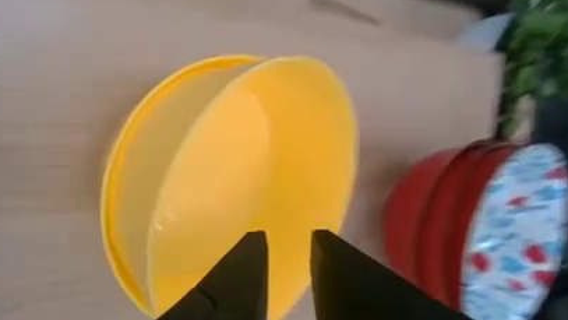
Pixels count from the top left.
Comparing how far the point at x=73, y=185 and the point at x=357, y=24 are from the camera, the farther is the point at x=357, y=24.
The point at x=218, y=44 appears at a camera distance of 0.219 m.
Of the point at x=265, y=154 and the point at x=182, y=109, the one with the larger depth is the point at x=265, y=154.
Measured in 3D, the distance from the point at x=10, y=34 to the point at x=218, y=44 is 0.090 m.
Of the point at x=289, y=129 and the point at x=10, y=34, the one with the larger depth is the point at x=289, y=129.
